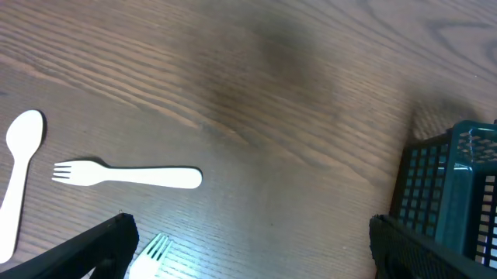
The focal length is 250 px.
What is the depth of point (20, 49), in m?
0.288
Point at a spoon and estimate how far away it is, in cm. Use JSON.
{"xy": [25, 132], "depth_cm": 27.4}
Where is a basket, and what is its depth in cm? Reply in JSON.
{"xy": [444, 201], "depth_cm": 23.9}
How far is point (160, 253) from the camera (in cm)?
27.4
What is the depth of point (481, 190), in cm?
31.5
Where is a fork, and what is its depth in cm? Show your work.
Pixel: (76, 173)
Endpoints: (54, 172), (201, 176)
Size in the image = √((201 - 54)² + (176 - 172)²) = 147 px
Physical size ≈ 16.0 cm
Depth = focal length × physical size / size in the image = 250 × 16.0 / 147 = 27.2 cm
